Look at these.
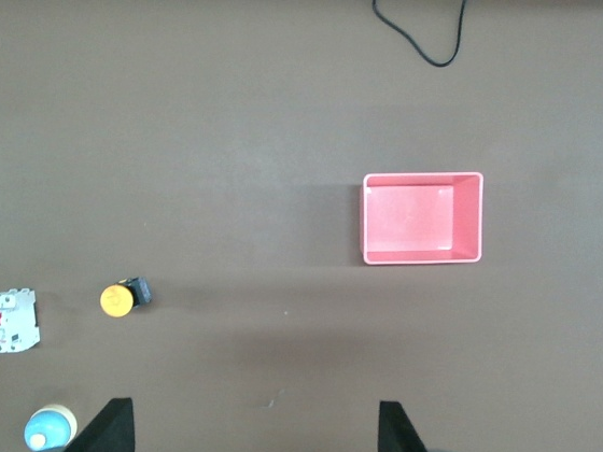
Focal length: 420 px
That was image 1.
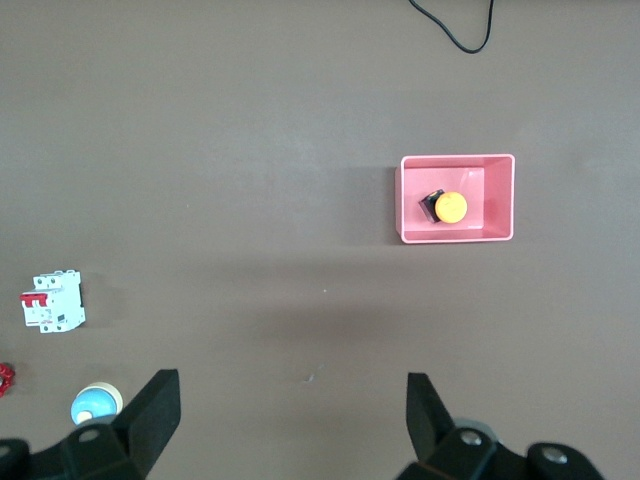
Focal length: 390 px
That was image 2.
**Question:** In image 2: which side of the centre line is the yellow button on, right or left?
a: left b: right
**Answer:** b: right

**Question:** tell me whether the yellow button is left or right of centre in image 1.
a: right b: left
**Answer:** b: left

